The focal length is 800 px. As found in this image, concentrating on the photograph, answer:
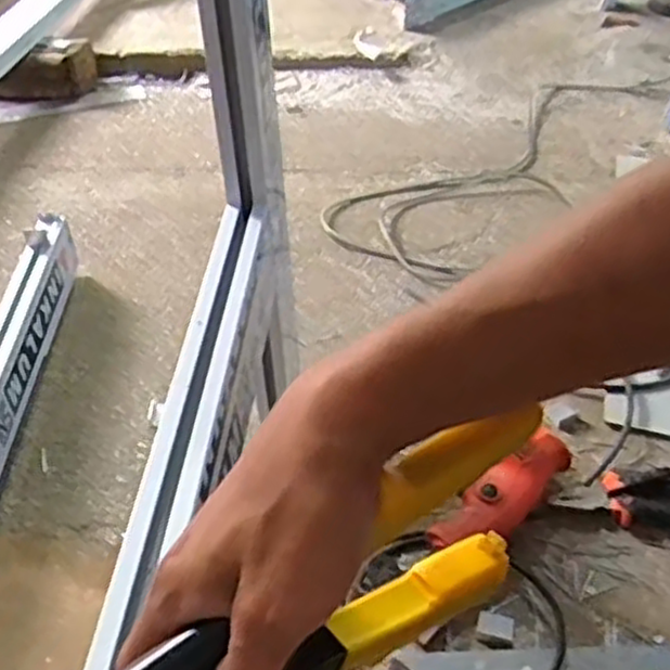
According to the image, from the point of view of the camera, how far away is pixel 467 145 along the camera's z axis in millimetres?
1224

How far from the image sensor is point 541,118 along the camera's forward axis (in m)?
1.285

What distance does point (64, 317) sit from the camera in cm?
99.2

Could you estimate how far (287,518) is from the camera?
0.271 metres

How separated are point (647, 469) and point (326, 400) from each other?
63.5 cm

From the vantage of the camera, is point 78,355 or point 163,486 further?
point 78,355

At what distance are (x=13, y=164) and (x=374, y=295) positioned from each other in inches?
25.37

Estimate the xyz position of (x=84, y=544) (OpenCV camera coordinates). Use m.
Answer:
(-0.242, 0.202, 0.757)

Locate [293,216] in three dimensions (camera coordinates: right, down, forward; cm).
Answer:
(-6.0, -16.8, 112.4)

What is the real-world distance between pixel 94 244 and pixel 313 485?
894 millimetres

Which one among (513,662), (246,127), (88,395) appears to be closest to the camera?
(246,127)

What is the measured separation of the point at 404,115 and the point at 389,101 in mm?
41

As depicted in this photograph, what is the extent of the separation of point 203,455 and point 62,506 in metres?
0.397

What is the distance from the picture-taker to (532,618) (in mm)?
717

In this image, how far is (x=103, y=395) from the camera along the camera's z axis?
904 millimetres

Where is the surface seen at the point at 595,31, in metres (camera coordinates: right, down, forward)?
(0.444, -0.521, 1.407)

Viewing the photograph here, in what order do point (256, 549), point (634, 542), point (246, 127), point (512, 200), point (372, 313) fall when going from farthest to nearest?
1. point (512, 200)
2. point (372, 313)
3. point (634, 542)
4. point (246, 127)
5. point (256, 549)

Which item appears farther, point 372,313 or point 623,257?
point 372,313

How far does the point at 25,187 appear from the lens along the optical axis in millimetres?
1189

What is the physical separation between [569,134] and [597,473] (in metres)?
0.622

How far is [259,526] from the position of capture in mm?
274

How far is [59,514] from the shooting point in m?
0.791

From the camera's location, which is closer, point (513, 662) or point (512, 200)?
point (513, 662)
